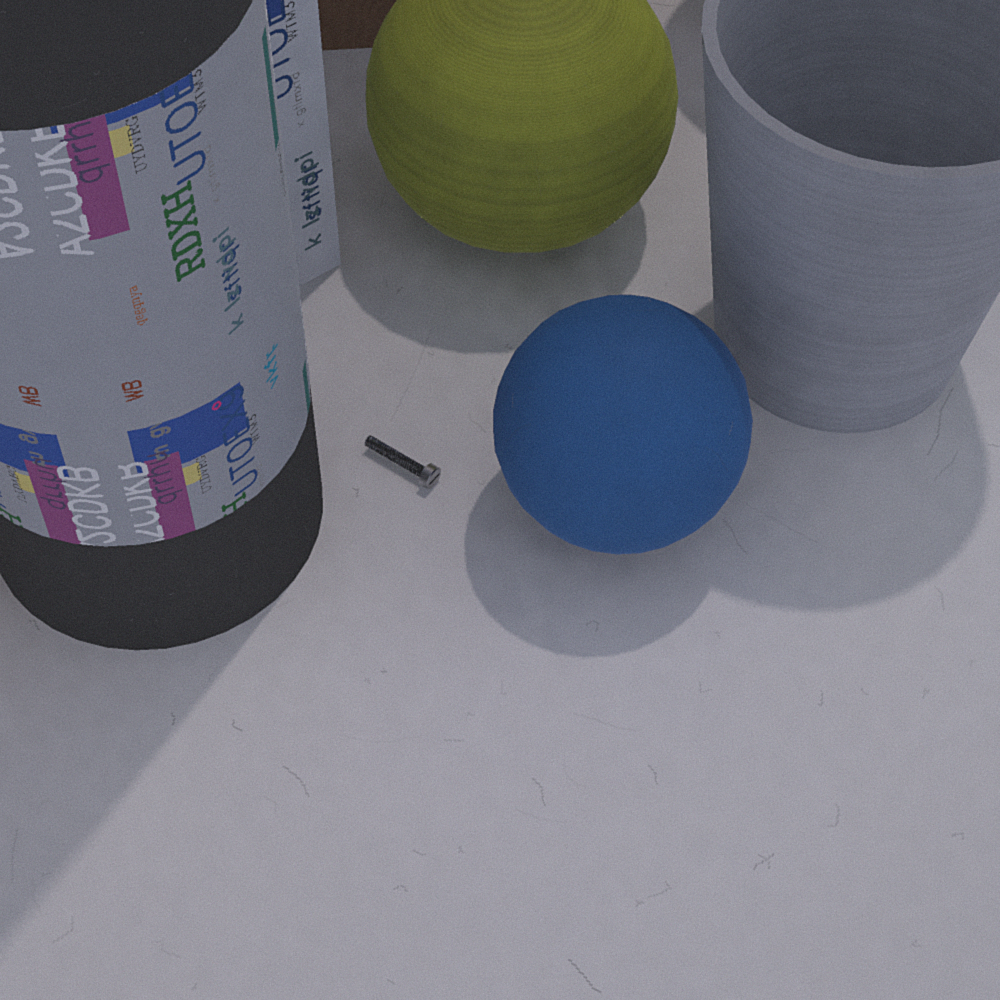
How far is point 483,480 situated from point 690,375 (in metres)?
0.069

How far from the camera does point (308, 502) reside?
39.9 centimetres

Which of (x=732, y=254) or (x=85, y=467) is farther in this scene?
(x=732, y=254)

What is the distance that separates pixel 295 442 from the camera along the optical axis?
0.377 m

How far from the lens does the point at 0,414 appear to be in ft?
1.093

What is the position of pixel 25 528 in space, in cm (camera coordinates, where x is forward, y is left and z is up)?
(36.6, 9.6, -0.6)

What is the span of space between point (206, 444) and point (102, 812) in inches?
3.26

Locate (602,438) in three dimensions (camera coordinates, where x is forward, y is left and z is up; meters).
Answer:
(0.370, -0.021, 0.013)

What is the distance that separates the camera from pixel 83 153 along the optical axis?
11.05 inches

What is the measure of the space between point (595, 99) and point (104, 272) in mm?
153

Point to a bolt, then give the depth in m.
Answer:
[406,462], 0.421 m

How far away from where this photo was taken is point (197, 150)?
11.59 inches

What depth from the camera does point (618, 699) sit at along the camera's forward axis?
389mm

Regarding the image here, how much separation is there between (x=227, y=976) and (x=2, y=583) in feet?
0.355

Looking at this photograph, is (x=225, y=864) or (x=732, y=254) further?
(x=732, y=254)

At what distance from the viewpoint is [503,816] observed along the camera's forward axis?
37.3 centimetres

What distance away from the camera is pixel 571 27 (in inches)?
16.33

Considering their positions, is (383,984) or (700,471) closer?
(383,984)
